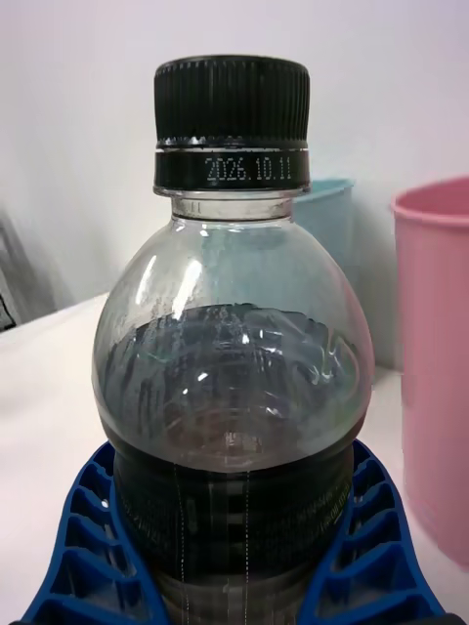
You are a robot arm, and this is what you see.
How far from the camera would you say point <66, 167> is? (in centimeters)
91 cm, roughly.

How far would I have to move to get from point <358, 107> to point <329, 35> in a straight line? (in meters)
The distance is about 0.07 m.

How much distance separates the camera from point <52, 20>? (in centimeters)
Somewhere near 71 cm.

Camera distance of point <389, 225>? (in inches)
15 in from the camera.

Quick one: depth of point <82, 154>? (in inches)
Estimated at 32 in.

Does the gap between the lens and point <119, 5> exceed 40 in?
no

